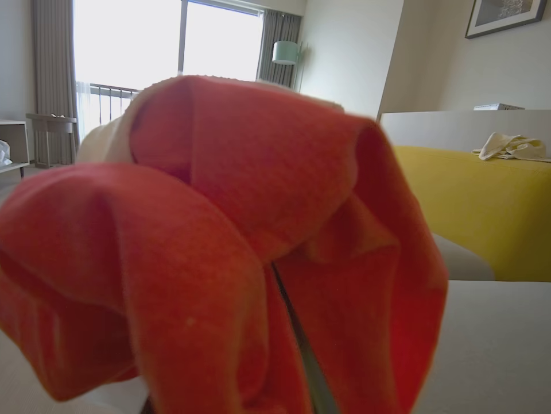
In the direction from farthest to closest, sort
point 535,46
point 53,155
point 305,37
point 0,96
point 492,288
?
point 305,37 → point 53,155 → point 0,96 → point 535,46 → point 492,288

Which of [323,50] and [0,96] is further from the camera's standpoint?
[323,50]

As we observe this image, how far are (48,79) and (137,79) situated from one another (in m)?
0.92

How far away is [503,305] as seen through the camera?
0.59 m

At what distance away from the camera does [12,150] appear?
1912 mm

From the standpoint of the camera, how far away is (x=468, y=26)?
5.942 ft

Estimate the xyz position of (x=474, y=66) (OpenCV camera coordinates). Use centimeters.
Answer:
(117.2, -82.9, 179.3)

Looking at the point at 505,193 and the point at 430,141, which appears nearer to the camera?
the point at 505,193

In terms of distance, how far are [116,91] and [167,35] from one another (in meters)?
0.88

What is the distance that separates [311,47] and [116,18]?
2.21 metres

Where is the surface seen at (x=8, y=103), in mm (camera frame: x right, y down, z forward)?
(-2329, -913, 2173)

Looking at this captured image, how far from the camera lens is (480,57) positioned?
5.771 feet

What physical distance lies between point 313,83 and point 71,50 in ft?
8.25

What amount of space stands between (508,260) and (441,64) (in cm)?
159.7

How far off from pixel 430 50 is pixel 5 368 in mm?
2720

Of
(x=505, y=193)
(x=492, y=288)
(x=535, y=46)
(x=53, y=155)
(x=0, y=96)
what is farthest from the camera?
(x=53, y=155)

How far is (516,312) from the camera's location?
1.888 ft

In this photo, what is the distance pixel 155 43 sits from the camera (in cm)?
314.7

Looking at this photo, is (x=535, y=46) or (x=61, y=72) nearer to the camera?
(x=535, y=46)

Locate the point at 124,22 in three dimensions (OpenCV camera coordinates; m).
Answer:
(-1.690, -2.093, 2.993)

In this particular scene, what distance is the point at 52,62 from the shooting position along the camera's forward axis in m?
2.61

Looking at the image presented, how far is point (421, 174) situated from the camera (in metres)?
1.27

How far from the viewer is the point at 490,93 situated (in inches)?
66.87
